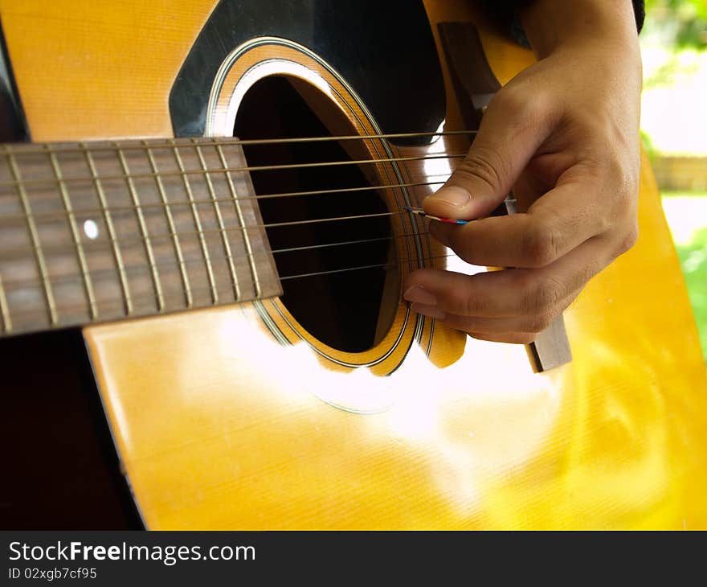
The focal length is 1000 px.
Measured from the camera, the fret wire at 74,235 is 269 mm away.
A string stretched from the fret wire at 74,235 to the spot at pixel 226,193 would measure 50 mm.
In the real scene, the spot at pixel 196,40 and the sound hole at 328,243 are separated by 102 mm, point to point.
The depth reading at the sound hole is 383 mm.
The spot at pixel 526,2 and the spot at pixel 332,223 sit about 119 mm from each other.
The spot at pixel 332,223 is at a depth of 379 mm.
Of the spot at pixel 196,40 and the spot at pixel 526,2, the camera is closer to the spot at pixel 196,40.
